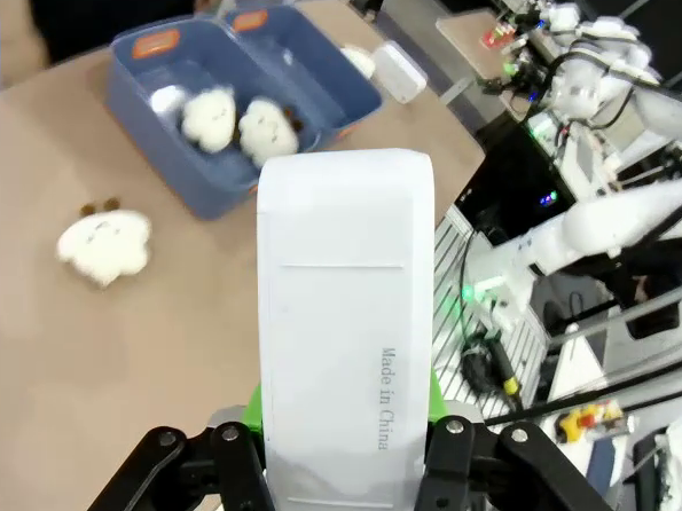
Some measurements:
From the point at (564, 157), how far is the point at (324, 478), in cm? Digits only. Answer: 227.5
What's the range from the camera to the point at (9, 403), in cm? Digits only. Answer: 30.4
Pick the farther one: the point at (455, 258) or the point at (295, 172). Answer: point at (455, 258)
